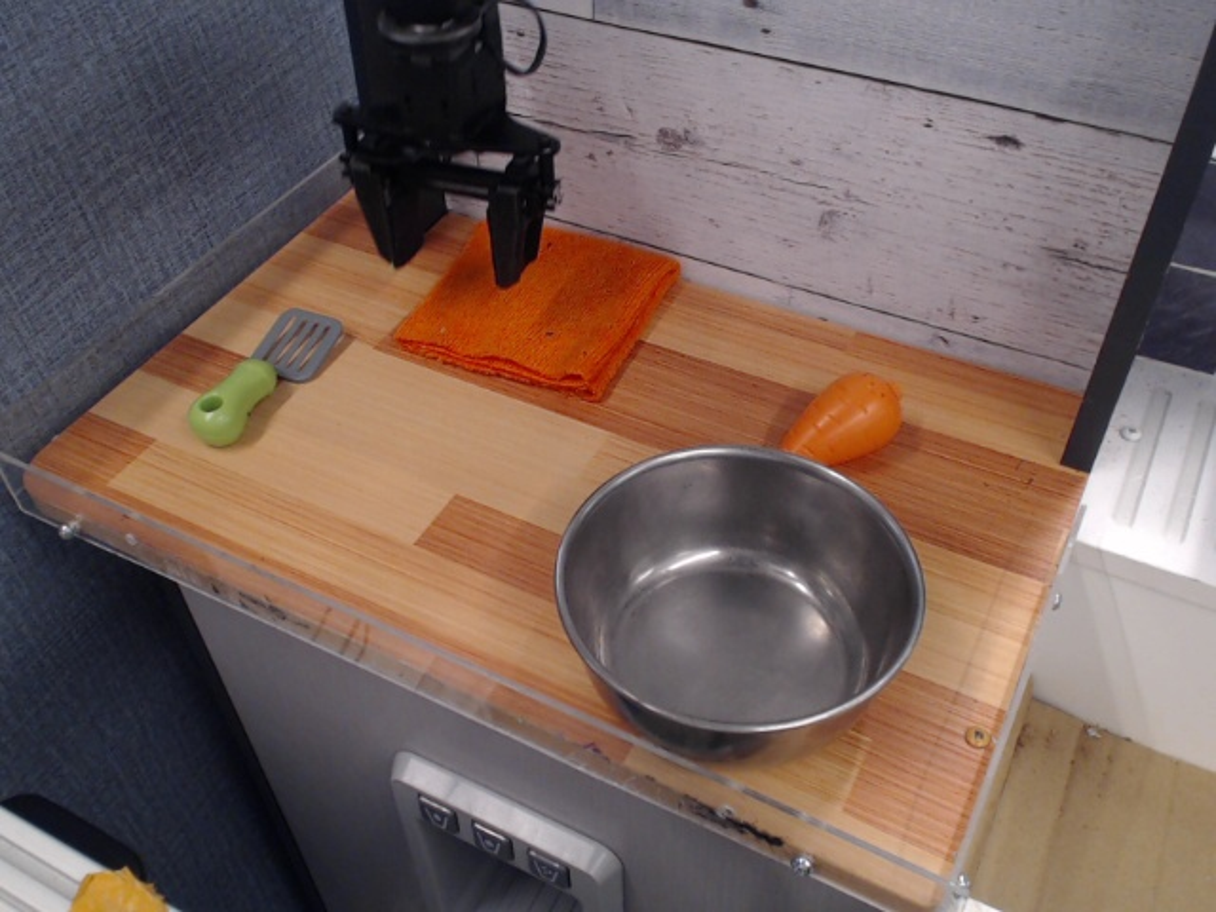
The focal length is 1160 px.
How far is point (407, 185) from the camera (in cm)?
49.9
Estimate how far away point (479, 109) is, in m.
0.475
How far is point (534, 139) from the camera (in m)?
0.469
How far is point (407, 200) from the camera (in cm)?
51.8
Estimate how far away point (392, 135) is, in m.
0.478
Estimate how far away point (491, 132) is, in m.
0.475
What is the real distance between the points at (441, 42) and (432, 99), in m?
0.028
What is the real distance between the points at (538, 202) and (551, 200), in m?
0.006
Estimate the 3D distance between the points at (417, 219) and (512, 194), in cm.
7.8
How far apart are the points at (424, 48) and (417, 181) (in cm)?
7.1
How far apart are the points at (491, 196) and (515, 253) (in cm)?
2.7
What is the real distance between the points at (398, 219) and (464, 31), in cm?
10.1
